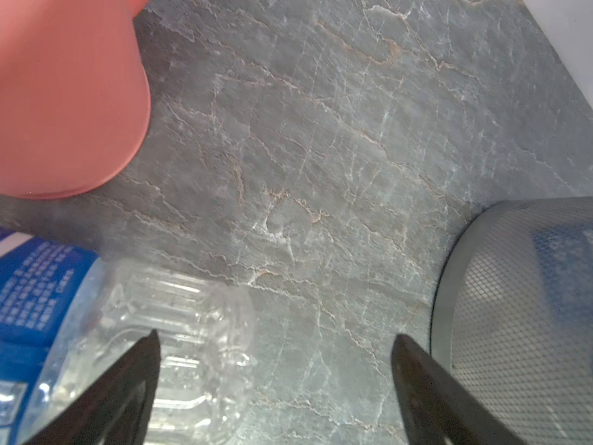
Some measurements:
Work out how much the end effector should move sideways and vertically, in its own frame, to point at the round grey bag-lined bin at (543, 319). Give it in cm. You'd move 15.8 centimeters right and 4.0 centimeters down.
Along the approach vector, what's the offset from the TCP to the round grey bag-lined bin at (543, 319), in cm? Still 4.8 centimeters.
